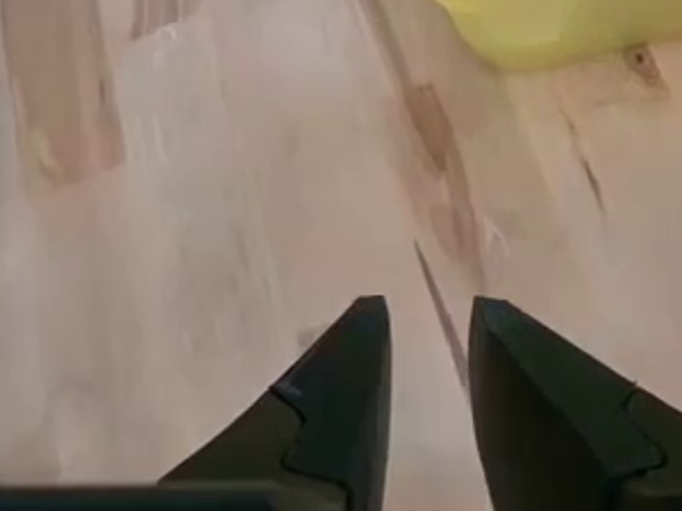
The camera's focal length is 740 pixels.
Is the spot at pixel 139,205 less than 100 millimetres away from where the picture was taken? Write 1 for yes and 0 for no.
0

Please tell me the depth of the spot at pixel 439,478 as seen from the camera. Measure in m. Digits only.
0.206

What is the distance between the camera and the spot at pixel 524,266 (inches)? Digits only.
8.4

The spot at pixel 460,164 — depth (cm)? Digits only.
22.6

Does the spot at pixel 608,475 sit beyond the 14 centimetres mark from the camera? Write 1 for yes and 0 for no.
0

